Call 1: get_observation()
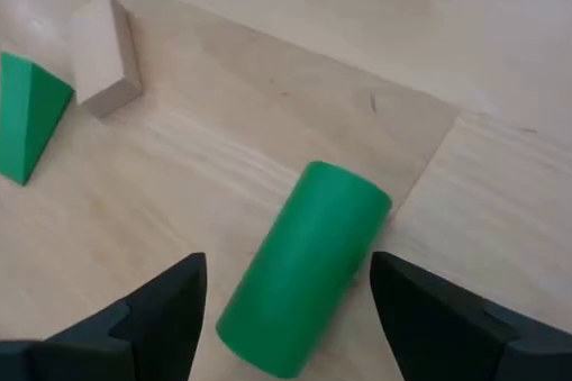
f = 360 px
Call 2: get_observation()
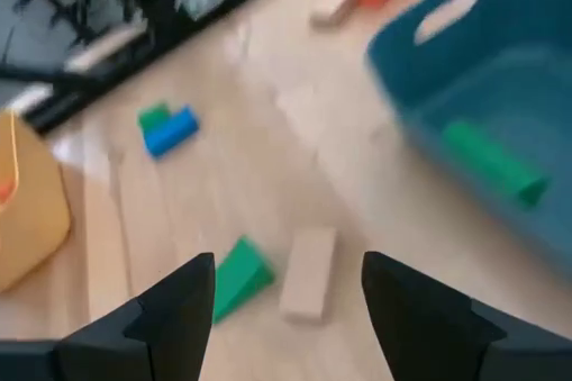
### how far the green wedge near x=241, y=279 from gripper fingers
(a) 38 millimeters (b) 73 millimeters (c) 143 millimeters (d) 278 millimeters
c

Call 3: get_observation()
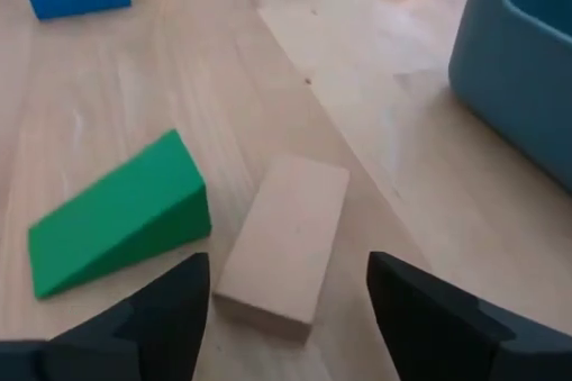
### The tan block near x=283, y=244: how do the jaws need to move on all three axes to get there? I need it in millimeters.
left by 1 millimeter, up by 5 millimeters, forward by 4 millimeters

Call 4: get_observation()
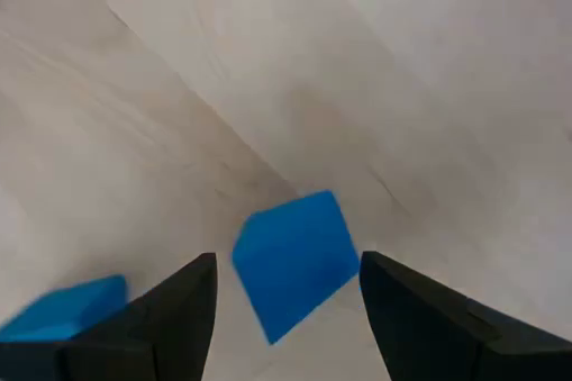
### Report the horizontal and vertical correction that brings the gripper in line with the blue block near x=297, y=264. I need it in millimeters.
right by 2 millimeters, up by 3 millimeters

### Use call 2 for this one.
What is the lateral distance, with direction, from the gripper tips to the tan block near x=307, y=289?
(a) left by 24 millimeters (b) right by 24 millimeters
b

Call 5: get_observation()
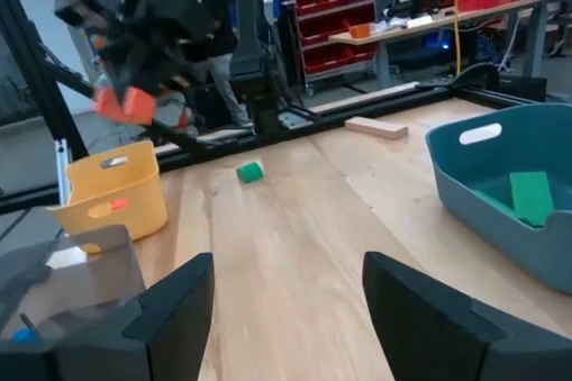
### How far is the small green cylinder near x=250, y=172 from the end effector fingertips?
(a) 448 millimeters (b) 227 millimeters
a

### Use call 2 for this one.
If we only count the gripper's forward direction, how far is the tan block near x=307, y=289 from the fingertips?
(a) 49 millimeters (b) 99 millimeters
b

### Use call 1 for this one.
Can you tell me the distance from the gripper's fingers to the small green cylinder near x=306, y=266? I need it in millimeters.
11 millimeters

